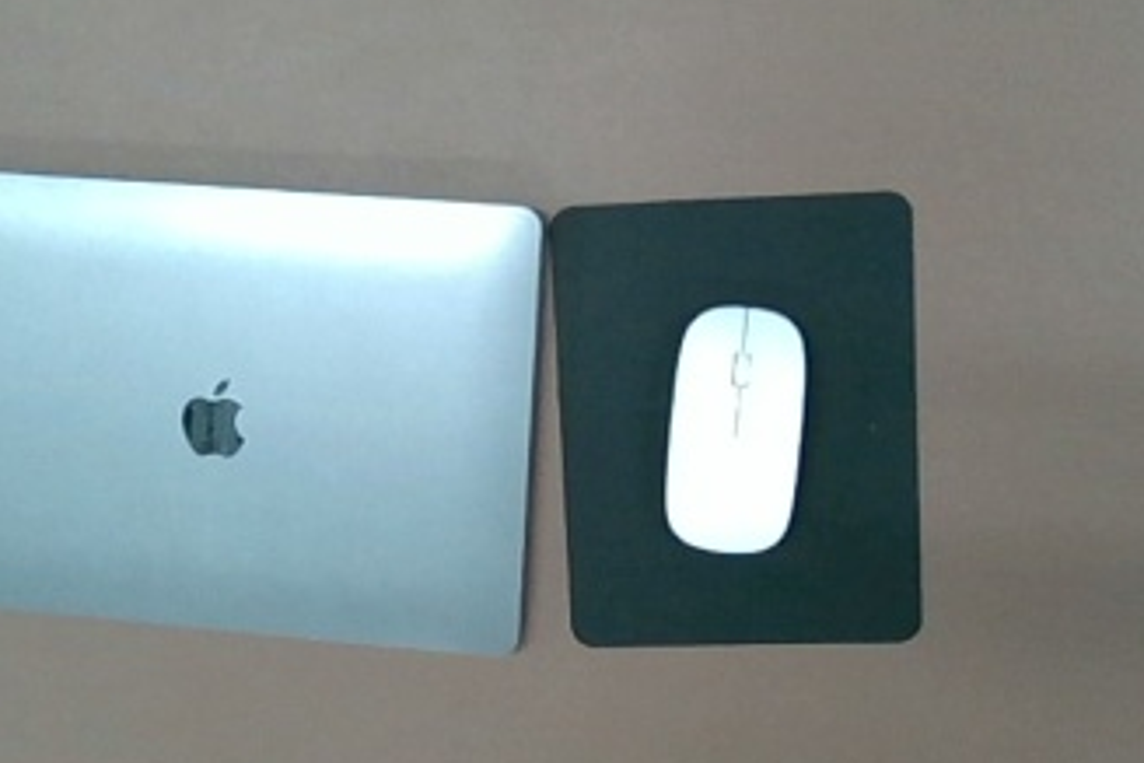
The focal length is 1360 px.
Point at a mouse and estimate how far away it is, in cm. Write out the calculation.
Pixel: (732, 425)
Edges: (727, 551), (744, 307)
Size in pixels = √((744 − 727)² + (551 − 307)²) = 245 px
Actual size ≈ 11.3 cm
Depth = focal length × actual size ÷ size in pixels = 1360 × 11.3 ÷ 245 = 62.7 cm
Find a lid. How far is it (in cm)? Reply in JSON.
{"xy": [222, 411], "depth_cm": 64.2}
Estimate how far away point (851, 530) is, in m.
0.63
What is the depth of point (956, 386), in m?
0.62
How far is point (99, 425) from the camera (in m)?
0.65
